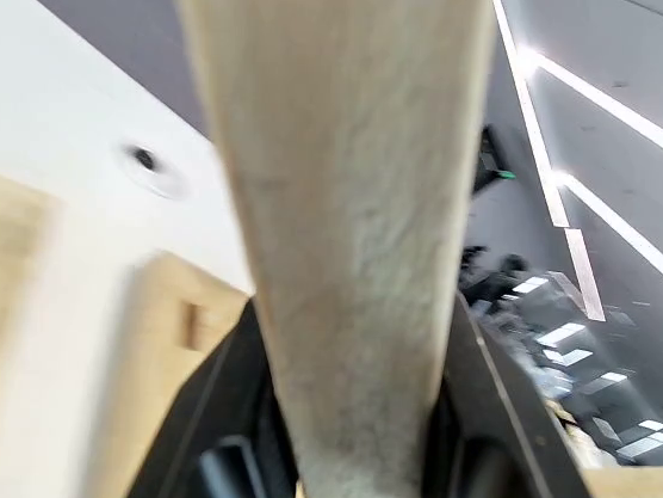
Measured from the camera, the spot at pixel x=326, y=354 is 0.053 m away.
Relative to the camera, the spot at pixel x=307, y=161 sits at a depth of 0.043 m.
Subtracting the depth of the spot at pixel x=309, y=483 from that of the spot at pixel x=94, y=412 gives 0.134 m.
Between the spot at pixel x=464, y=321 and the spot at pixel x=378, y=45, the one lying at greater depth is the spot at pixel x=464, y=321.
